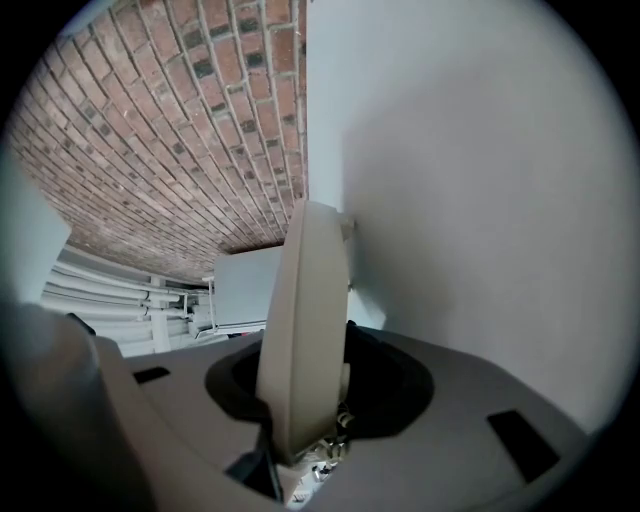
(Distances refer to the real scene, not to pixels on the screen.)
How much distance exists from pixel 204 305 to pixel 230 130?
2509 millimetres

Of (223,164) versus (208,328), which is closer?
(223,164)

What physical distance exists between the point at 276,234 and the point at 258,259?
0.211m

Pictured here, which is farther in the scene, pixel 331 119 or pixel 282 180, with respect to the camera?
pixel 282 180

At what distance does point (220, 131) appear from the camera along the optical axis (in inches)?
11.94

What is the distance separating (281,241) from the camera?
43.93 inches

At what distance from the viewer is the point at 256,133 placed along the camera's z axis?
347 millimetres

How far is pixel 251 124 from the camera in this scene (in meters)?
0.316

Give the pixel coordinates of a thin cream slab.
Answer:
(305, 320)

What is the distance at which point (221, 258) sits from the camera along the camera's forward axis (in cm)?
97.6

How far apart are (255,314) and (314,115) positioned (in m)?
1.012

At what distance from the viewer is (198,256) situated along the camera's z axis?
3.361ft

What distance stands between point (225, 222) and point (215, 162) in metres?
0.396

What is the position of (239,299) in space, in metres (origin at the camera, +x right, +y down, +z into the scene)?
(-0.535, 0.293, 0.904)

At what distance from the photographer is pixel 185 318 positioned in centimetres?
173.8

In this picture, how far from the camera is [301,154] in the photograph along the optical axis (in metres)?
0.455

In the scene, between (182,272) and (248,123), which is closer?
(248,123)

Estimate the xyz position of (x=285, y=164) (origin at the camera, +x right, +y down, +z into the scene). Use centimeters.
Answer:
(-12.6, -32.3, 48.3)
